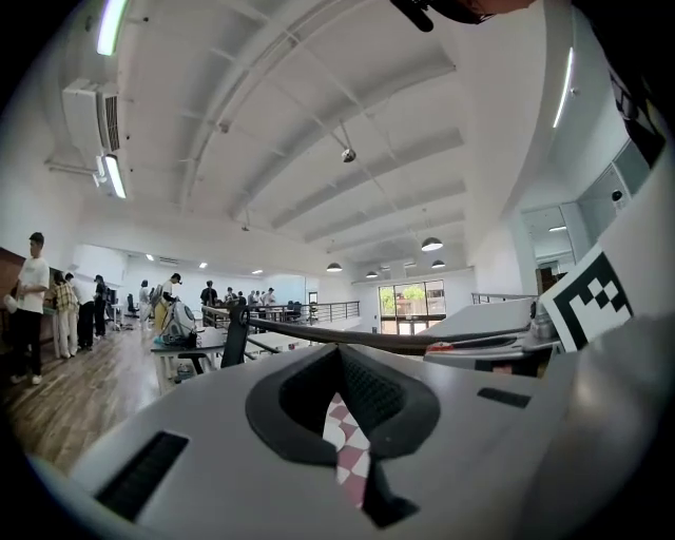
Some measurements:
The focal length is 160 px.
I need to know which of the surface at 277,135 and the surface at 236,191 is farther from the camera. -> surface at 236,191
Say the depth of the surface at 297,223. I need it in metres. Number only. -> 5.13
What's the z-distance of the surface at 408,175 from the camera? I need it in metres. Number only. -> 3.12
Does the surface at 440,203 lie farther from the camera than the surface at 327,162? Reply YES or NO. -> YES
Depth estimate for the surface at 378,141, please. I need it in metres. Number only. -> 2.37
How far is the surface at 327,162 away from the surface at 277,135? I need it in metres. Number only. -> 1.13
